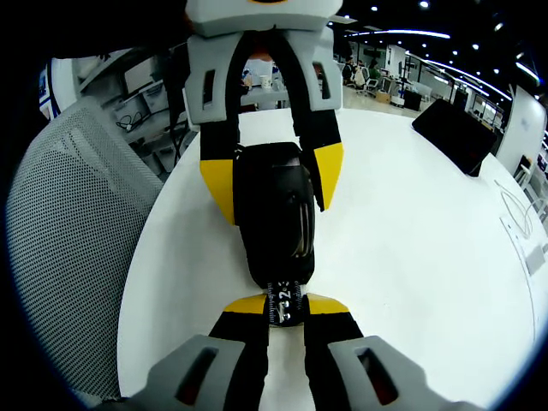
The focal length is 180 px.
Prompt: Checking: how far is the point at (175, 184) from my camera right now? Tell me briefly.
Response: In this image, the depth of the point at (175, 184) is roughly 23 centimeters.

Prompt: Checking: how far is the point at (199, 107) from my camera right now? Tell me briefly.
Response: In this image, the depth of the point at (199, 107) is roughly 8 centimeters.

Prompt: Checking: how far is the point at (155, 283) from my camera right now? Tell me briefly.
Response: In this image, the depth of the point at (155, 283) is roughly 13 centimeters.

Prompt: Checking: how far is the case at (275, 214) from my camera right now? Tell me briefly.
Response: In this image, the depth of the case at (275, 214) is roughly 9 centimeters.

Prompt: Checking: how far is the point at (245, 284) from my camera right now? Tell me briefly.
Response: In this image, the depth of the point at (245, 284) is roughly 13 centimeters.

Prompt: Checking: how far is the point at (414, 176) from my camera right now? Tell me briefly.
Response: In this image, the depth of the point at (414, 176) is roughly 22 centimeters.

